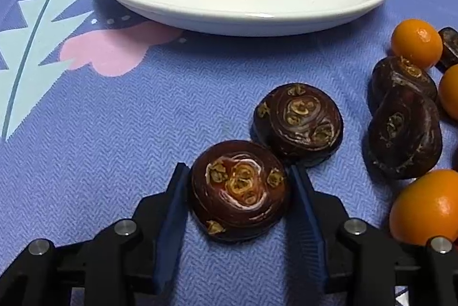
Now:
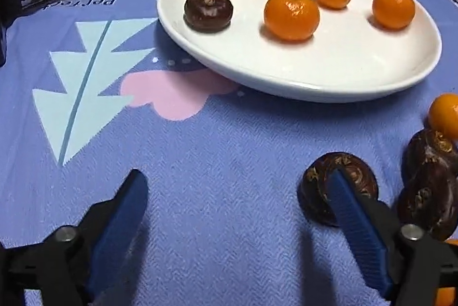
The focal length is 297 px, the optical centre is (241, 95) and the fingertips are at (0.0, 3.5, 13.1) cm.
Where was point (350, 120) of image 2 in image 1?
[304, 54]
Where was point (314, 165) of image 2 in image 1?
[265, 100]
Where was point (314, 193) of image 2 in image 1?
[267, 130]
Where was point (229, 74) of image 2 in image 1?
[167, 18]
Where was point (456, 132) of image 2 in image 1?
[423, 57]
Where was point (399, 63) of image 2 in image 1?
out of view
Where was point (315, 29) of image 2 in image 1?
out of view
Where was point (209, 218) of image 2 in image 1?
[154, 173]
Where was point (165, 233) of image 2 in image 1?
[109, 195]
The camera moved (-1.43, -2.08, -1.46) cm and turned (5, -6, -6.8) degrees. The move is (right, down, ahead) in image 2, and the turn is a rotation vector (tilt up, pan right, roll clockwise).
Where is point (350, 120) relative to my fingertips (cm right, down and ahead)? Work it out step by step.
In image 1: (304, 54)
Lens distortion: small
With the camera's turn undone = (304, 54) rotated by (-5, 6, 6.8) degrees = (340, 89)
Disparity in y = 89 - 120 = -31 px
Pixels from centre = 89 - 95 = -6 px
Depth = (focal length * move down - pixels from centre * move ahead) / disparity = (297 * (-2.08) - (-6) * (-1.46)) / (-31) = (-617.76 - 8.76) / (-31) = -626.52 / (-31) = 20.2 cm
Right of the camera ≈ 7.8 cm
Down from the camera ≈ 1.7 cm
From the fingertips = (right, down, depth) - fingertips = (7.8, 1.7, 20.2) - (0.0, 3.5, 13.1) = (7.8, -1.8, 7.1) cm
Would the fingertips close on that exact spot? no
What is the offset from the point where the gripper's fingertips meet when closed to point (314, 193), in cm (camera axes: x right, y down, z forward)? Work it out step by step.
In image 1: (267, 130)
Lens distortion: too large to triangulate
Depth ≈ 14.2 cm
Right of the camera ≈ 3.7 cm
Down from the camera ≈ 4.9 cm
From the fingertips = (right, down, depth) - fingertips = (3.7, 4.9, 14.2) - (0.0, 3.5, 13.1) = (3.7, 1.4, 1.1) cm
Would the fingertips close on that exact spot? maybe
